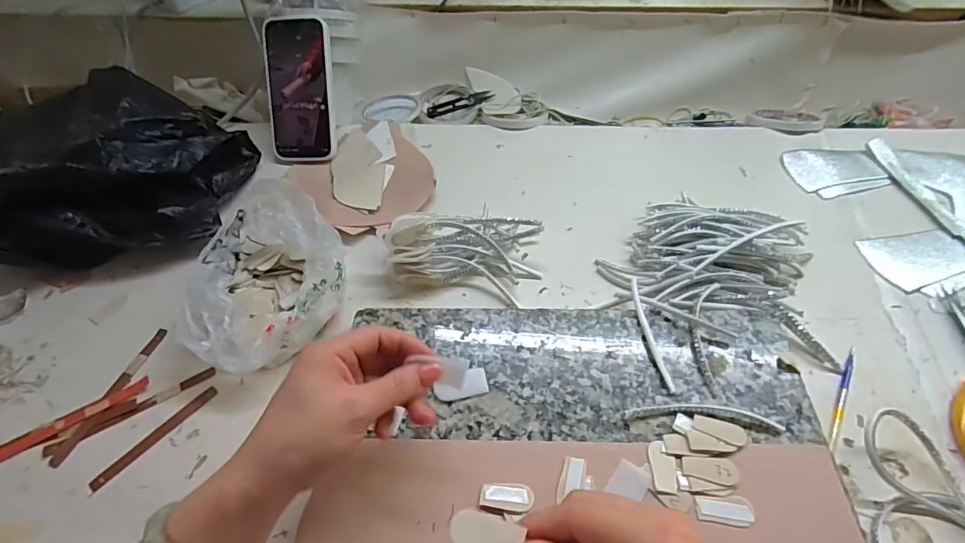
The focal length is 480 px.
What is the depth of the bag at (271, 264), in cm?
46.2
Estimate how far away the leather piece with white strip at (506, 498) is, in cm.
33.7
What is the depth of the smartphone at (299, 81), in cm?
59.2
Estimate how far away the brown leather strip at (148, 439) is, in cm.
40.4
